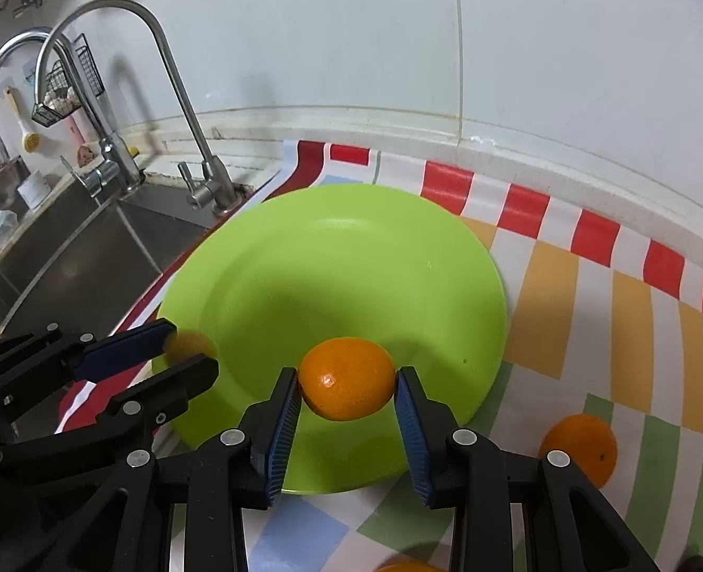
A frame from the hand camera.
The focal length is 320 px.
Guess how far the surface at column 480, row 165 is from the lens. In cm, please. 23.5
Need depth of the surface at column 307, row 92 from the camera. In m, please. 0.280
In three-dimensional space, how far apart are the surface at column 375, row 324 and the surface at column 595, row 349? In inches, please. 5.5
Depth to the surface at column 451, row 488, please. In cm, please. 6.3
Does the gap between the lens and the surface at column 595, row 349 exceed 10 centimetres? Yes
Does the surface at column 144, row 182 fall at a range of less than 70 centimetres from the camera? Yes
